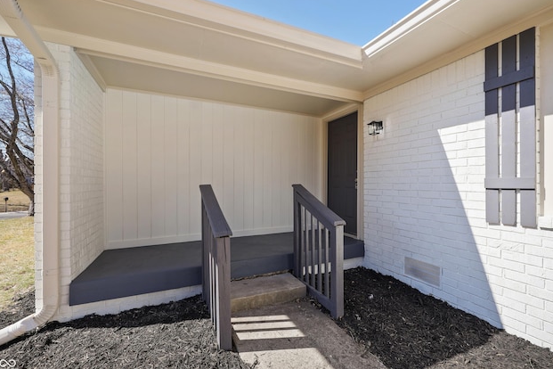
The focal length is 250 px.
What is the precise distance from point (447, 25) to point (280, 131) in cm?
277

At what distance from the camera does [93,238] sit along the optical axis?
9.42 ft

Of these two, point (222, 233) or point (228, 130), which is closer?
point (222, 233)

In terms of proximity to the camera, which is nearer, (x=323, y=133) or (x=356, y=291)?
(x=356, y=291)

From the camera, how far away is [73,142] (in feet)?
7.51

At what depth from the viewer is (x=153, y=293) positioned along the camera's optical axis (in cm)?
249

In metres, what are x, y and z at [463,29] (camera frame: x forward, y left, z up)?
(2.15, -1.57, 1.30)

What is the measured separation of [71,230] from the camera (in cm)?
223

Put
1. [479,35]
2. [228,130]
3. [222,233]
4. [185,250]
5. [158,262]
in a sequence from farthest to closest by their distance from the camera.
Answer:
[228,130], [185,250], [158,262], [479,35], [222,233]

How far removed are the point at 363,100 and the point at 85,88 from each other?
133 inches

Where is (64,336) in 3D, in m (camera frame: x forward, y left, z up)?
(2.00, 1.67, -1.20)

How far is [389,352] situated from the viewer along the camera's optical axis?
6.16ft

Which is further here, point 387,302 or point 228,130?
point 228,130

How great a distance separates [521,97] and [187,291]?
3.43 meters

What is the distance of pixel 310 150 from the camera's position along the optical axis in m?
4.73

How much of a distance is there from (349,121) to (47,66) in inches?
149

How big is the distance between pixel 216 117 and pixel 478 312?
3937mm

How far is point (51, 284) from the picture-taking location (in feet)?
6.93

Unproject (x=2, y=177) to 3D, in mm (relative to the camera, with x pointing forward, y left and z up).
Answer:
(5538, 5974, 146)

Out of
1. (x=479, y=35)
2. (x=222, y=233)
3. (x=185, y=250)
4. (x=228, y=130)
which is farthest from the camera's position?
(x=228, y=130)

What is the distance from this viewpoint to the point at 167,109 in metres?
3.69

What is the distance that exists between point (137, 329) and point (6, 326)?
1.07m

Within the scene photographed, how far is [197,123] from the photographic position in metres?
3.88
